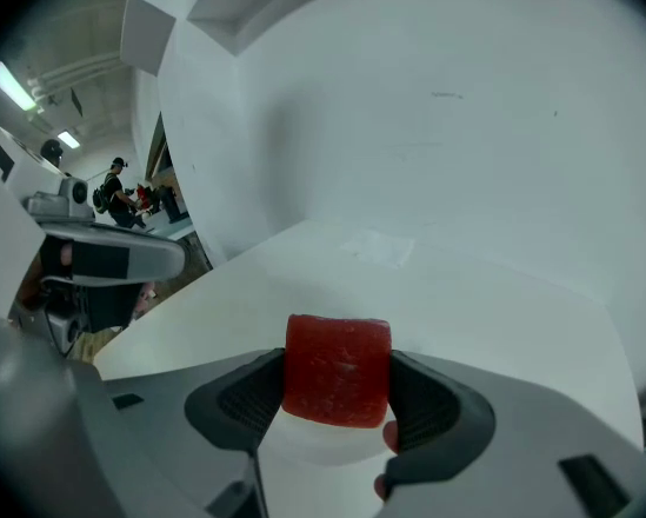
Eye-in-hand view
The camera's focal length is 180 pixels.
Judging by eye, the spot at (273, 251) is 0.392 meters from the camera.
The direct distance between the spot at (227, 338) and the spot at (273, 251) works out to 0.212 meters.
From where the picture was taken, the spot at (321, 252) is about 0.358 meters away.
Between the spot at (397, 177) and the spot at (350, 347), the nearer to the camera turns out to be the spot at (350, 347).
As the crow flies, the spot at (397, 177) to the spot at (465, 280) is 0.219 meters.
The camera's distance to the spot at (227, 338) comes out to 0.223 meters.
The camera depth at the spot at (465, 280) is 0.231 meters.
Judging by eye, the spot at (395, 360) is 0.075 meters from the camera.
